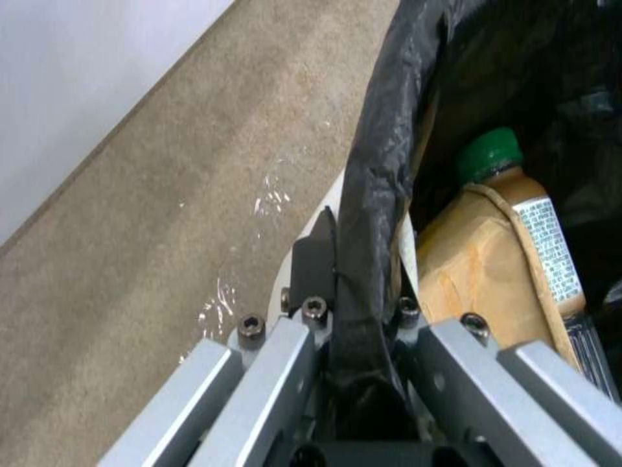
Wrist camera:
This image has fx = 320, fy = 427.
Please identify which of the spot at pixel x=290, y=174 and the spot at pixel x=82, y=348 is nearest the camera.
The spot at pixel x=82, y=348 is closest.

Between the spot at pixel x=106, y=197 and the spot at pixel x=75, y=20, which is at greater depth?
Farther: the spot at pixel x=106, y=197

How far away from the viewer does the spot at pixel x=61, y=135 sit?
Around 36 centimetres.

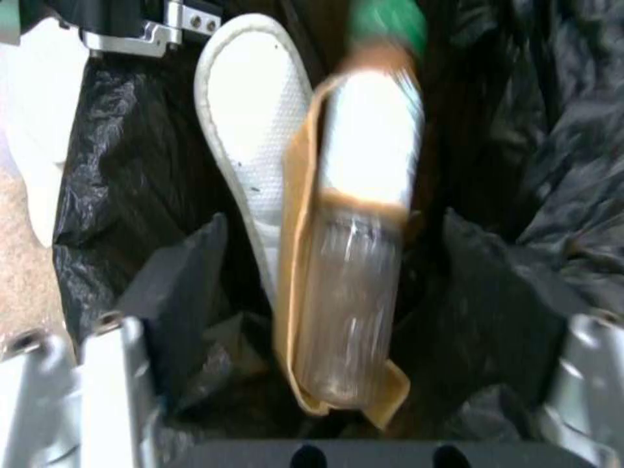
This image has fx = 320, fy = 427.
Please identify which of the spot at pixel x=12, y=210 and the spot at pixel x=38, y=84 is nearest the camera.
The spot at pixel x=38, y=84 is closest.

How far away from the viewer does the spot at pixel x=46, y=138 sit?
Around 59 centimetres.

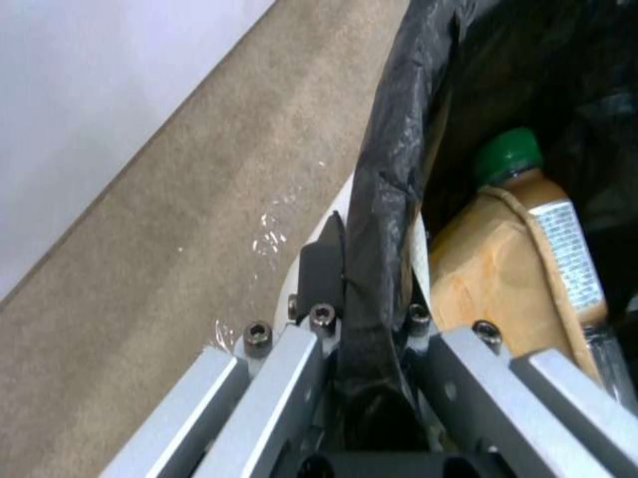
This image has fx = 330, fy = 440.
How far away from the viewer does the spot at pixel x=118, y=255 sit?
Around 45 centimetres.

